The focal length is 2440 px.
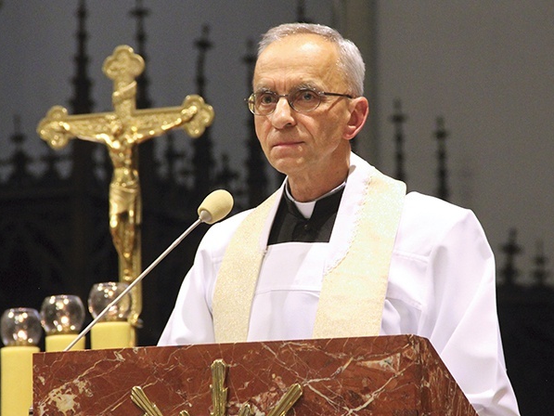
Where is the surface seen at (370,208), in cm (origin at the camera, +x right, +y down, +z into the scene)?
(29, 0, 746)

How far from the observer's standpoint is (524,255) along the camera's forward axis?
12.9 metres

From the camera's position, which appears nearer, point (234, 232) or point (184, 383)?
point (184, 383)

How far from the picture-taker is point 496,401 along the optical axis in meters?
6.16

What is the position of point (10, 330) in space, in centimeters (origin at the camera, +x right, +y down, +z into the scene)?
(-90, 41, 824)

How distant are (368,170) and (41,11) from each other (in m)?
7.82

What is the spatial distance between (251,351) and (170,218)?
9.22 meters

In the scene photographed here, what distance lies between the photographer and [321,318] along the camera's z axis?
6.91m

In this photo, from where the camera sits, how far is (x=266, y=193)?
13930 mm

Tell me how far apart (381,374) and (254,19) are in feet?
31.0

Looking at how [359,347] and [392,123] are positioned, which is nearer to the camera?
[359,347]

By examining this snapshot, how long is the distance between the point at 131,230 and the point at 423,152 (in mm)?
3795

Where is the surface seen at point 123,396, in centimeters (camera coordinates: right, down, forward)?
(-34, 42, 540)

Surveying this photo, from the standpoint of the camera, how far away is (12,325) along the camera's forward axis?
8225 millimetres

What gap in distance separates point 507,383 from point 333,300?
2.99 ft

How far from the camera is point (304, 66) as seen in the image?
23.4ft

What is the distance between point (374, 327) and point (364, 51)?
7.04 meters

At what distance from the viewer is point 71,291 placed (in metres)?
14.3

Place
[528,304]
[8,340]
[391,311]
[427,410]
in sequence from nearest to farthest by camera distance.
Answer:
[427,410] < [391,311] < [8,340] < [528,304]

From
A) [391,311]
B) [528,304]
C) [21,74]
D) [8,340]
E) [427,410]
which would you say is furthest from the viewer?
[21,74]

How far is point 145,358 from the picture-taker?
213 inches

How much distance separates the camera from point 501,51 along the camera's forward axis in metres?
13.3

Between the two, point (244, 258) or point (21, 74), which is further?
point (21, 74)
